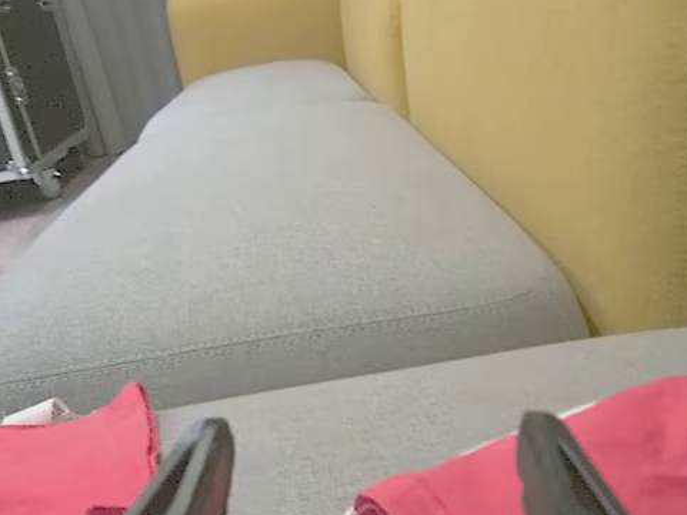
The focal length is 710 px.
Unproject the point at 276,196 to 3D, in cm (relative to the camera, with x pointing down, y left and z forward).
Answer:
(-6.4, 7.3, 79.5)

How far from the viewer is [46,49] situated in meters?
2.974

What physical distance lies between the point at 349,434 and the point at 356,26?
195.0cm

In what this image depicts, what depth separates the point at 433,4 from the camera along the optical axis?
3.875ft

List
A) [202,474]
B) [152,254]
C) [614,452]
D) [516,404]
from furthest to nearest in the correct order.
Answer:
[152,254]
[516,404]
[614,452]
[202,474]

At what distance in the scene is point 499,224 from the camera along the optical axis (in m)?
0.686

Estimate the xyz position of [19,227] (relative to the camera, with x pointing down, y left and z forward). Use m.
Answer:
(-0.093, 1.079, 2.424)

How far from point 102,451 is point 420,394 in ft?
0.519

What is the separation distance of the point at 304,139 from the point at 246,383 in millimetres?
631

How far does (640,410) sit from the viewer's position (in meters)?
0.239

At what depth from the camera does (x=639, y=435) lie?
22.5 cm

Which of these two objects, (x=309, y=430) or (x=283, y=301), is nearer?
(x=309, y=430)

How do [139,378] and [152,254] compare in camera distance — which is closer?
[139,378]

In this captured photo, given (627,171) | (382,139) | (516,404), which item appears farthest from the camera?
(382,139)

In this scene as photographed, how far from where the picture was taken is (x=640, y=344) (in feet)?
1.303

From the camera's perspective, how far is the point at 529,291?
57.2 centimetres

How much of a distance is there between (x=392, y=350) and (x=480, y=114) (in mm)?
485

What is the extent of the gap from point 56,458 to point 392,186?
1.777 ft

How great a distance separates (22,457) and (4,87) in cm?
240.4

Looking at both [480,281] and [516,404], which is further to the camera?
[480,281]

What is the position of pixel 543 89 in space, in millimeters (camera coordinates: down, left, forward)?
(-154, -185, 685)

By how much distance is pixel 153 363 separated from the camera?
1.774 ft

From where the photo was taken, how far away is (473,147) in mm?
974
